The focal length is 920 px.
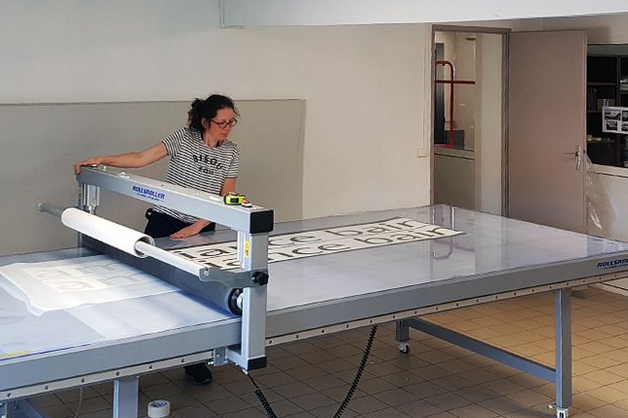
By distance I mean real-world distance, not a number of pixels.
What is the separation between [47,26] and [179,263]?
2523mm

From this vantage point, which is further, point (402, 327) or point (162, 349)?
point (402, 327)

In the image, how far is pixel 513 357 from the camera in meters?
4.50

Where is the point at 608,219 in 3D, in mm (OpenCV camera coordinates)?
(2205, 80, 6900)

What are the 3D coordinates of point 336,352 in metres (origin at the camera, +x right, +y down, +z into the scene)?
(0.13, 0.85, 5.45)

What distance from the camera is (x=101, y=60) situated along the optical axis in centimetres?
515

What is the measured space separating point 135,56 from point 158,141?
0.50m

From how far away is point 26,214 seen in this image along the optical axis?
195 inches

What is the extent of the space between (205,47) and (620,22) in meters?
3.06

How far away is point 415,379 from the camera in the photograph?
491cm

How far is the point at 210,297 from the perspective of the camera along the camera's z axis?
3.12 meters

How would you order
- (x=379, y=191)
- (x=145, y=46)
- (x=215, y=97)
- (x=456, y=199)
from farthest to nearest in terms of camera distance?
(x=456, y=199) → (x=379, y=191) → (x=145, y=46) → (x=215, y=97)

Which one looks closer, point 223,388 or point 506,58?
point 223,388

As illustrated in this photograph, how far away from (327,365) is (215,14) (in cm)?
218

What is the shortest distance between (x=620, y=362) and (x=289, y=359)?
188 centimetres

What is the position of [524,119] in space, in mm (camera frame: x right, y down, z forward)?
(1629, -690, 7126)

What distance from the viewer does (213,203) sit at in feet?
10.1

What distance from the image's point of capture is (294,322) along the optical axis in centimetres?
313

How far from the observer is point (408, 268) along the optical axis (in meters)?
3.81

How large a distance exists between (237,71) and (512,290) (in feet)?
8.38

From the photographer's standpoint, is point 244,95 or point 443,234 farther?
point 244,95

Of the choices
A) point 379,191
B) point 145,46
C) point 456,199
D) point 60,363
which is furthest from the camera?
point 456,199

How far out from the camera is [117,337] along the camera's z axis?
2764 millimetres
